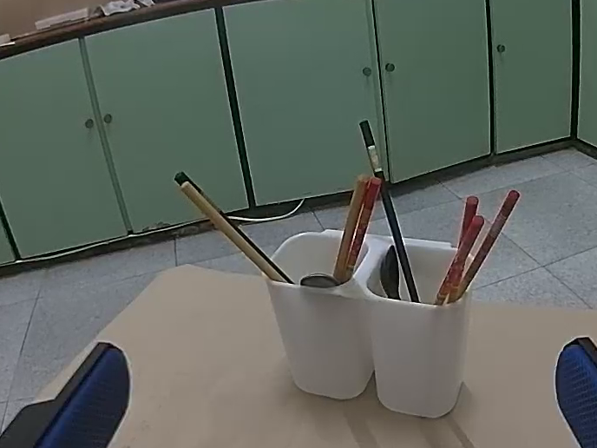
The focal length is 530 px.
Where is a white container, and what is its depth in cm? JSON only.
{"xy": [324, 335], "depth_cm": 38.6}
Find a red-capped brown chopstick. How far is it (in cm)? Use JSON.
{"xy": [460, 260], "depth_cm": 29.6}
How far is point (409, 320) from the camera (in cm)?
34.5
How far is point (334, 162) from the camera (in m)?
1.823
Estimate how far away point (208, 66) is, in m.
1.593
